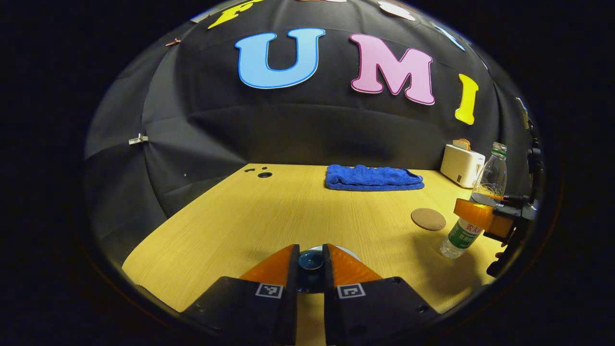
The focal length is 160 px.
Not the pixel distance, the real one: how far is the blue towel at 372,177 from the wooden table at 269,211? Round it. approximately 34 cm
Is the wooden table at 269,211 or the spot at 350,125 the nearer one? the wooden table at 269,211
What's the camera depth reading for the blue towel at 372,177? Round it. approximately 47 cm
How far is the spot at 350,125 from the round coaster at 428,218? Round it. approximately 42 cm
